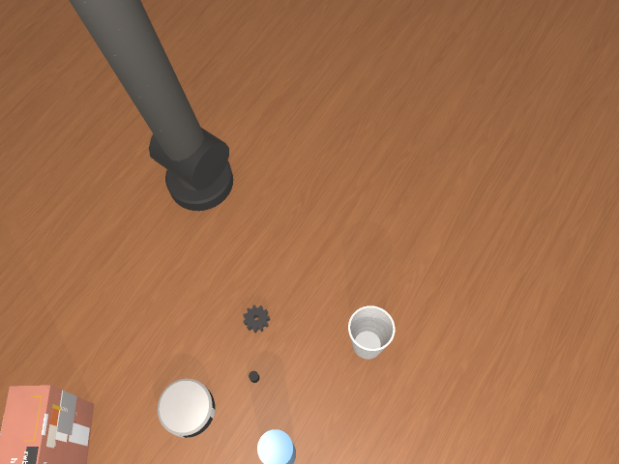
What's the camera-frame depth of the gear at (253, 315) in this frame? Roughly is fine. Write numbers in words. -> Ninety-five centimetres
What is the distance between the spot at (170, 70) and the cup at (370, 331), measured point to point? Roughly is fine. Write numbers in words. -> Fifty-one centimetres
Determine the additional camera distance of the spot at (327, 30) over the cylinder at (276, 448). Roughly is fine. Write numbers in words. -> Forty-four centimetres
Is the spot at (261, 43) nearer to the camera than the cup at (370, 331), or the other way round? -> The cup at (370, 331)
